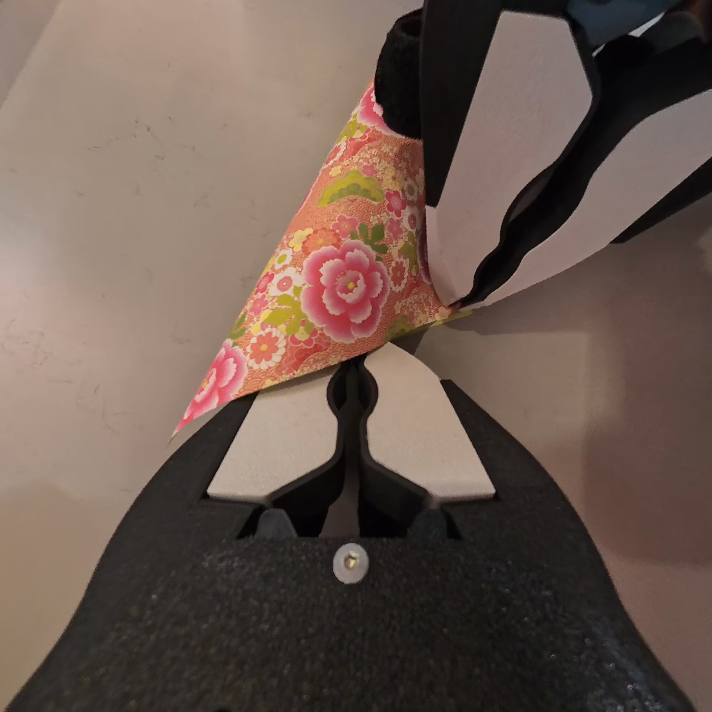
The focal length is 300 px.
Depth estimate for point 535,237, please. (Unit: m) Roughly is fine. Format: JSON
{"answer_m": 0.10}
As seen in the photo, which lies farther from the camera: point 500,341 or point 29,7? Format: JSON
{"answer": "point 29,7"}
How much distance separates the camera from point 31,15 in m? Roughly is fine. Format: JSON
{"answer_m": 0.21}
